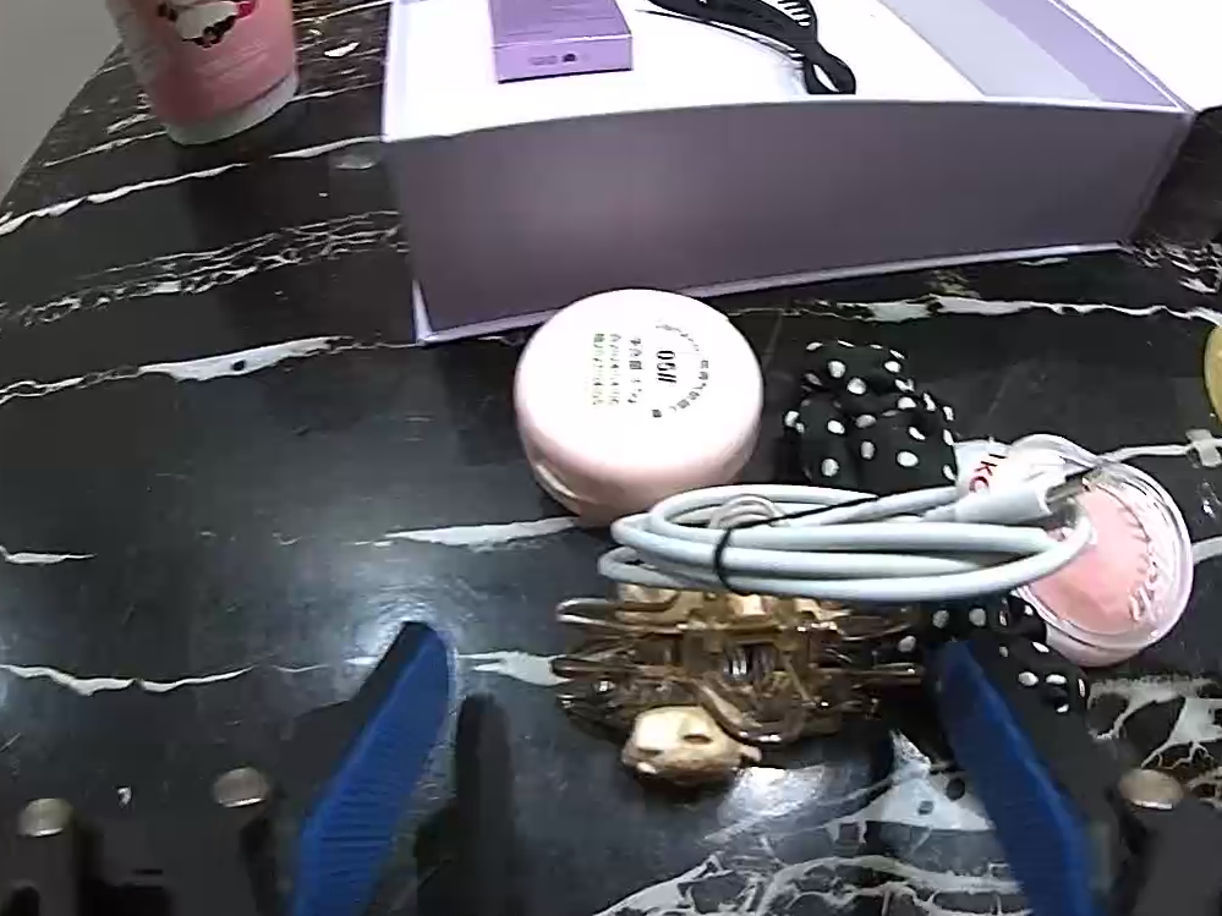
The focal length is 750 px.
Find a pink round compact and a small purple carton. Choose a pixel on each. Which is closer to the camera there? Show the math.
Pink round compact: at (640, 407), depth ≈ 14.0 cm
Small purple carton: at (558, 22), depth ≈ 24.0 cm
Comparison: 14.0 < 24.0
Closer to the camera: pink round compact
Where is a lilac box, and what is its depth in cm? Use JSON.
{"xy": [766, 193], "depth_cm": 16.6}
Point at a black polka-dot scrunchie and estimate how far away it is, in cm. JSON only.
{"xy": [858, 420], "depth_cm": 13.9}
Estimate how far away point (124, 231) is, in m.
0.20
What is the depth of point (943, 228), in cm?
19.2
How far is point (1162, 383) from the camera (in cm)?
18.7
